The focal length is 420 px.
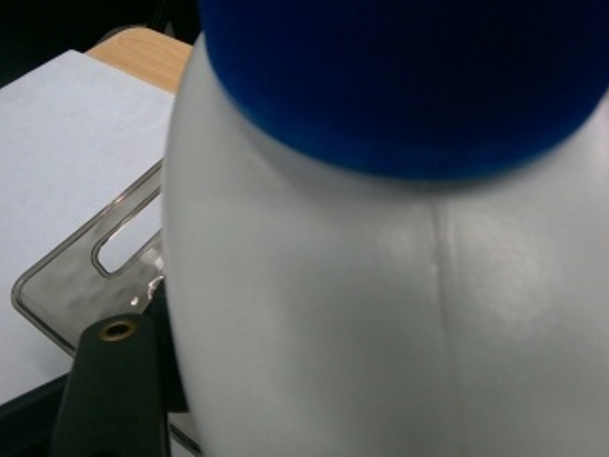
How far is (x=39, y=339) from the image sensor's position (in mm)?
240

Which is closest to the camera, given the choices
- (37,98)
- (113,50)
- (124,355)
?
(124,355)

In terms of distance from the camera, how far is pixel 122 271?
231mm

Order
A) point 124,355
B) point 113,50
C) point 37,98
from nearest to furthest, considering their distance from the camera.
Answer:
point 124,355 → point 37,98 → point 113,50

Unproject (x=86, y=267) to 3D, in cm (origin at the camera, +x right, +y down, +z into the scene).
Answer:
(-10.8, 1.9, 20.5)

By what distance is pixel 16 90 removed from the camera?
1.230ft

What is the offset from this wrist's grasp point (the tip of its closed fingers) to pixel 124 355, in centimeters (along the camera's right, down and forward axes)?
(-3.9, 1.4, -4.5)

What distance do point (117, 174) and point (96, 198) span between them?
0.085 feet

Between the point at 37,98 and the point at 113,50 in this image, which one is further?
the point at 113,50

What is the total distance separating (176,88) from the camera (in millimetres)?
392

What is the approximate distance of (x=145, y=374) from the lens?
63mm

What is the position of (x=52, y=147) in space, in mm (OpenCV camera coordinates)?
(-203, -65, 332)

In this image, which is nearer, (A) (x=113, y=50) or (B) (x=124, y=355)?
(B) (x=124, y=355)

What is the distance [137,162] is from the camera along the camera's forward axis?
0.32m

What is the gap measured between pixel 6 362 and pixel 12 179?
0.15 m

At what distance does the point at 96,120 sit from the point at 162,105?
0.186 feet

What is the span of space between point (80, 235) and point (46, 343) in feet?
0.29

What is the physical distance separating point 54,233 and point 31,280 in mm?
121

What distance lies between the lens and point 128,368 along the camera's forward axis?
0.06m

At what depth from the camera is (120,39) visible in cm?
45.5

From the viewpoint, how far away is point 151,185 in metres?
0.22

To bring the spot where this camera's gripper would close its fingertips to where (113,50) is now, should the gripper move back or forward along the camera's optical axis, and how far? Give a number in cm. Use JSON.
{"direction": "forward", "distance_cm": 32.6}

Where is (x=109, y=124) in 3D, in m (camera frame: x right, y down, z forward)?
(-0.165, -0.088, 0.349)

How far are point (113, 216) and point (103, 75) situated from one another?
0.25 metres

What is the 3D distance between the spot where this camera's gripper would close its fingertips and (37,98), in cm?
37.8
